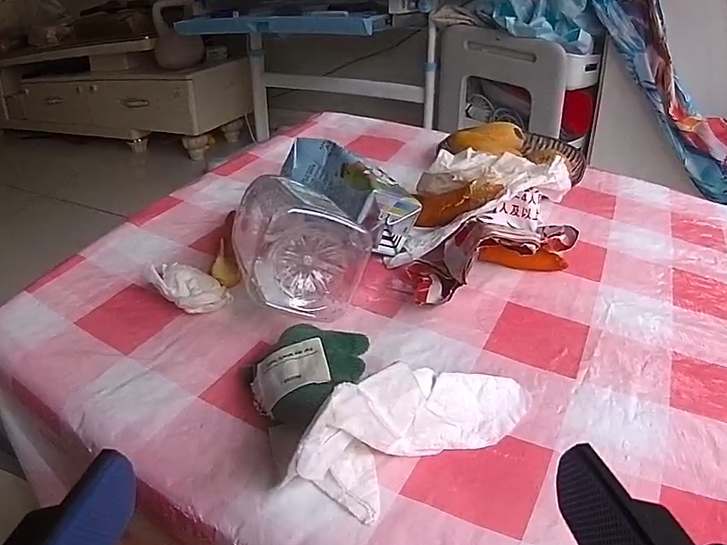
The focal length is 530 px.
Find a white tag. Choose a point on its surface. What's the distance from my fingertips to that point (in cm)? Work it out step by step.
Where the fingertips would meet: pixel (348, 452), depth ≈ 12.9 cm
White tag: pixel (299, 365), depth ≈ 24.4 cm
Forward = object depth - fingertip depth = 24.4 - 12.9 = 11.5 cm
Right of the fingertips ≈ -2.2 cm
Down from the fingertips ≈ -1.0 cm
Total distance = √(forward² + right² + down²) = √(11.5² + (-2.2)² + (-1.0)²) = 11.8 cm
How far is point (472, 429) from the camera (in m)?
0.238
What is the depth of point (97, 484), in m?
0.089
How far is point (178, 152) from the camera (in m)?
1.757
